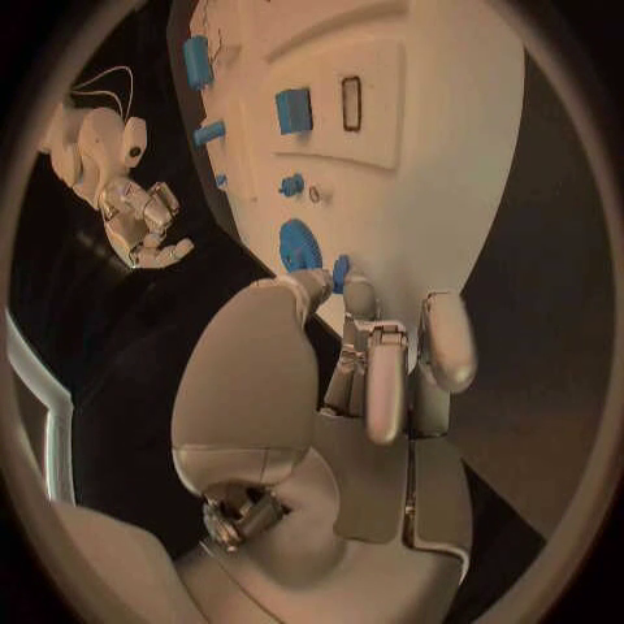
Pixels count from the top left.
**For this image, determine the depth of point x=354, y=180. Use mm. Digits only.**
116

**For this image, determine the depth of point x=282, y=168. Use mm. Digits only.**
162

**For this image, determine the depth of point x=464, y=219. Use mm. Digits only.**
72

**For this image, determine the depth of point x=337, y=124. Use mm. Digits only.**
91

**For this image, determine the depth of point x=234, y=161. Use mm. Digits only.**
205

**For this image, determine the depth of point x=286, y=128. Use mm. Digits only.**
93

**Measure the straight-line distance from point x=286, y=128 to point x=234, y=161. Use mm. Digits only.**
168

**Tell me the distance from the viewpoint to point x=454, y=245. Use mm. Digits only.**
85

